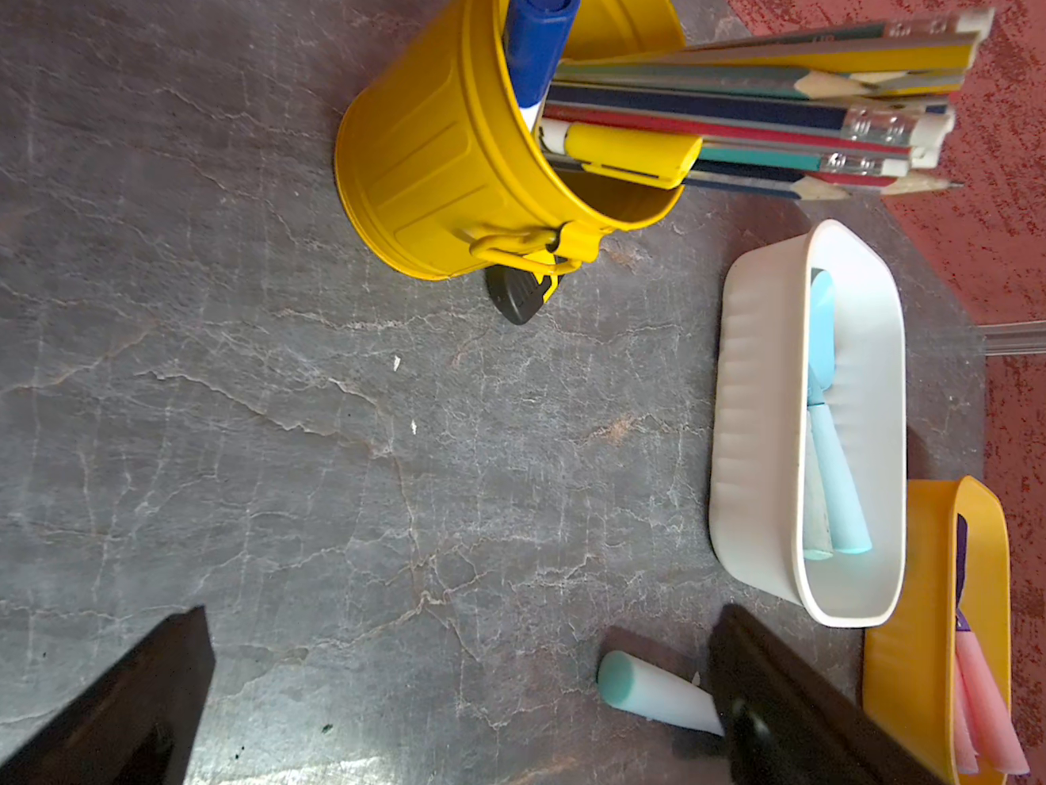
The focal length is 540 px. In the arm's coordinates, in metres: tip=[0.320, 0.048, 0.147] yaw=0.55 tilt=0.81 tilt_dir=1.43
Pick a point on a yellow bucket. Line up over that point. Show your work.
Yellow bucket: pixel (453, 195)
Where the gripper would land: (260, 509)
Offset right in the picture ~ 0.040 m
Offset up in the picture ~ 0.103 m
Picture right, in the arm's axes = (cos(yaw), sin(yaw)) = (cos(0.55), sin(0.55)) = (0.853, 0.523)
Picture up, in the arm's axes = (-sin(yaw), cos(yaw)) = (-0.523, 0.853)
Move = offset right * picture right + offset up * picture up = 0.040 * (0.853, 0.523) + 0.103 * (-0.523, 0.853) = (-0.020, 0.109) m
New position = tip + move = (0.320, 0.048) + (-0.020, 0.109) = (0.300, 0.157) m
Distance to move = sqrt((-0.020)**2 + 0.109**2) = 0.111 m
Lined up before moving (within 0.02 m)? 0.111 >= 0.02, so no
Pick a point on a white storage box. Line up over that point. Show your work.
White storage box: pixel (844, 588)
Where the gripper would land: (260, 509)
Offset right in the picture ~ 0.394 m
Offset up in the picture ~ -0.087 m
Picture right, in the arm's axes = (cos(yaw), sin(yaw)) = (cos(0.55), sin(0.55)) = (0.853, 0.523)
Picture up, in the arm's axes = (-sin(yaw), cos(yaw)) = (-0.523, 0.853)
Move = offset right * picture right + offset up * picture up = 0.394 * (0.853, 0.523) + (-0.087) * (-0.523, 0.853) = (0.382, 0.132) m
New position = tip + move = (0.320, 0.048) + (0.382, 0.132) = (0.702, 0.180) m
Distance to move = sqrt(0.382**2 + 0.132**2) = 0.404 m
Lined up before moving (within 0.02 m)? 0.404 >= 0.02, so no
